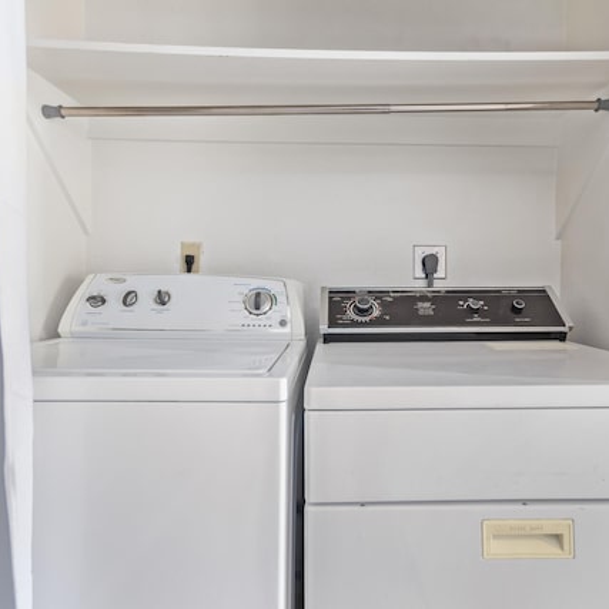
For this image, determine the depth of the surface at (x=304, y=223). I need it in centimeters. It's about 172.6 cm away.
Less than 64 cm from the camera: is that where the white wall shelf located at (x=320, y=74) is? no
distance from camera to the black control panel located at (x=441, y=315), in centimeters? 150.6 cm.
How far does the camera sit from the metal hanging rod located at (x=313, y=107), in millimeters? That's 1380 mm.
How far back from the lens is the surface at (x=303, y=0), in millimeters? That's 1689 mm.
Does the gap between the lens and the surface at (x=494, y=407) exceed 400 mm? yes
